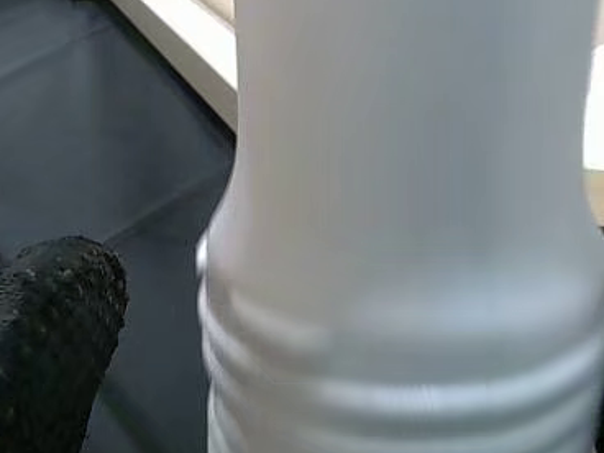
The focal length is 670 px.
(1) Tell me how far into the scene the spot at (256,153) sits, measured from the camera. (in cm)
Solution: 7 centimeters.
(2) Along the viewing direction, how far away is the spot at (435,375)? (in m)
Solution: 0.06 meters.
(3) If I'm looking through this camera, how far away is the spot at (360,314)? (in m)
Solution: 0.06 meters.
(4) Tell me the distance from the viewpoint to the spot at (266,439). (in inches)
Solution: 3 inches.
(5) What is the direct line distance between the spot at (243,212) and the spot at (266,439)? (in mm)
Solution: 24 millimeters.
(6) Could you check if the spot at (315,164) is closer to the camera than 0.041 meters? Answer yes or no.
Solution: No.
